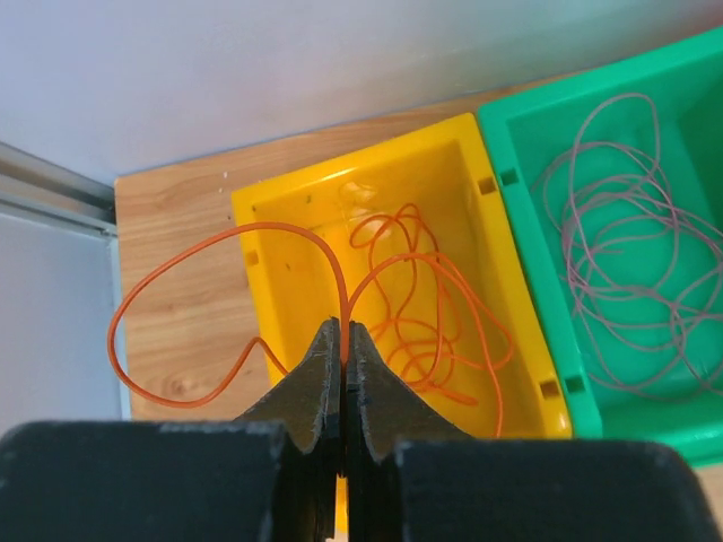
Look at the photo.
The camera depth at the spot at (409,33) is 23.3 cm.
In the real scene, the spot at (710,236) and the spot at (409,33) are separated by 18.8 cm, point to point.
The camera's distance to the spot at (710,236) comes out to 25.9 cm.
